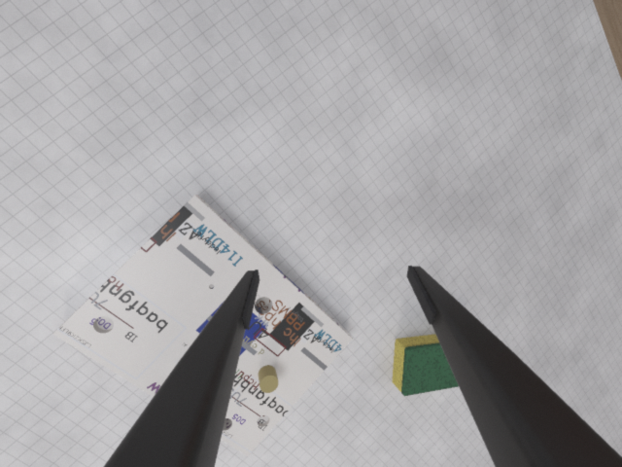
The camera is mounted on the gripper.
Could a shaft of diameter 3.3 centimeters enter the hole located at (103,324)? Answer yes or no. No.
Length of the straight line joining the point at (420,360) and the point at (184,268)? Around 27.6 centimeters.
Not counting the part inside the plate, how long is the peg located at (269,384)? Around 1.7 centimeters.
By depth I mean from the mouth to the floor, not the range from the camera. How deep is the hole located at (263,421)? Around 0.5 centimeters.
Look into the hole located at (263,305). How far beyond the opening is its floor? Around 1.8 centimeters.
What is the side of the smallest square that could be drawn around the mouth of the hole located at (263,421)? Around 1.3 centimeters.
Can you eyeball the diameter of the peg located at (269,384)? Around 1.8 centimeters.
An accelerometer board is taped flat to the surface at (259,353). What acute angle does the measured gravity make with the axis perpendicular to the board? Around 0 degrees.
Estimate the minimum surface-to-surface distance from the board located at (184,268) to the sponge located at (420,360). Around 6.6 centimeters.
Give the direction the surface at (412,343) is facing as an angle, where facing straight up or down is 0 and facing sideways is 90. Around 88 degrees.
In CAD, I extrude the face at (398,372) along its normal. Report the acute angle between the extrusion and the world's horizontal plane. Around 0 degrees.
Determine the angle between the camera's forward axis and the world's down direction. Around 17 degrees.
